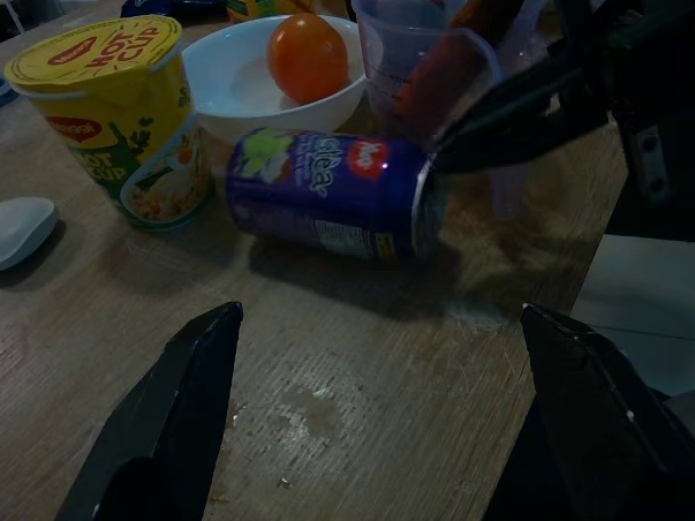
1. Would point <85, 463> be farther from the viewpoint than the can at <320, 193>? (yes/no)
no
2. Please give distance of point <93, 218> from the can at <320, 193>. A rough figure will do.
18 cm
3. Point <93, 218> further away than point <480, 408>? (yes/no)
yes
4. Tell which is farther away: point <38, 61> or point <372, 486>.
point <38, 61>
5. What is the depth value of point <413, 173>? A rough figure will do.
23 cm
6. Now find how far point <480, 408> is from point <85, 463>. A rough figure will do.
18 cm
